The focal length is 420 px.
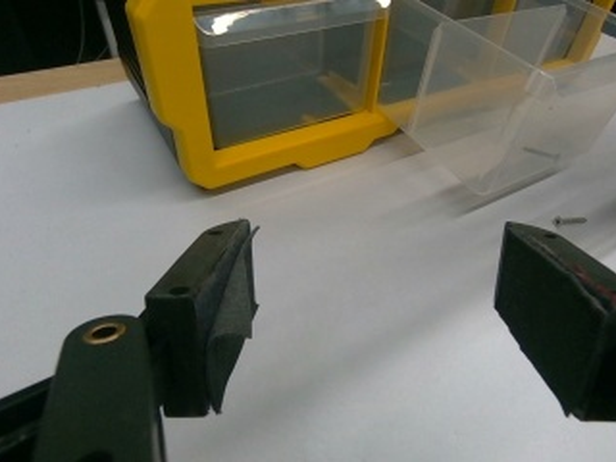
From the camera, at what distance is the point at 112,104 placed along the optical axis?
13.43 inches

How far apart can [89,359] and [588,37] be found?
331mm

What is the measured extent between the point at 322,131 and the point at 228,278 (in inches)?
8.28

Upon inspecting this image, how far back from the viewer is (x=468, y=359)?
0.19 m

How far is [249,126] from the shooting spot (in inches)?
10.14

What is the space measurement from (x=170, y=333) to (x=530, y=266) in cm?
7.2

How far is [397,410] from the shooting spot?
17.3 centimetres

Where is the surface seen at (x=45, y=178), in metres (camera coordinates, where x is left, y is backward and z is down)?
(0.165, -0.273, -0.033)

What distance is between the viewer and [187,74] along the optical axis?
0.21 m

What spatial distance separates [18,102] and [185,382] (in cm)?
35.3

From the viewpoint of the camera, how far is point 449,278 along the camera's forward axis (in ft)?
0.74

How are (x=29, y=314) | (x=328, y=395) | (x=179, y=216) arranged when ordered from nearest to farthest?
1. (x=328, y=395)
2. (x=29, y=314)
3. (x=179, y=216)

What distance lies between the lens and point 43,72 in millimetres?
383

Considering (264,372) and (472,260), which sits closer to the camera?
(264,372)

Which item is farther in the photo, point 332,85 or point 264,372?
point 332,85

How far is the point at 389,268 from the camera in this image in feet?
0.75

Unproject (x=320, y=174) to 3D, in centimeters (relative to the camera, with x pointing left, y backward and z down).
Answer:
(-0.9, -28.8, -3.9)
